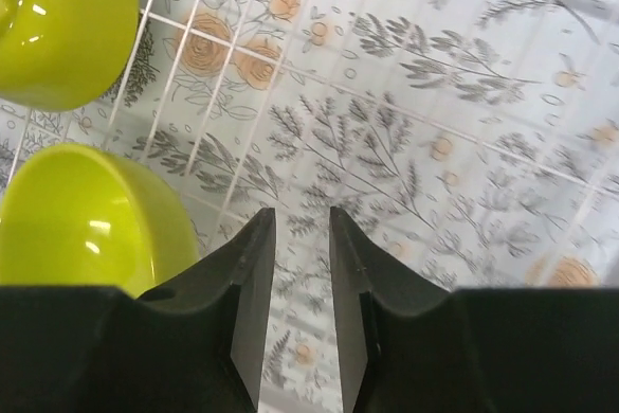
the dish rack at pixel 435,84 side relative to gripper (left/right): right
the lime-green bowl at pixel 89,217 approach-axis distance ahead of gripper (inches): 1.4
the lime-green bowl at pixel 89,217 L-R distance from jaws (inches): left 4.4
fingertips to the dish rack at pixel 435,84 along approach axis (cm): 10.9
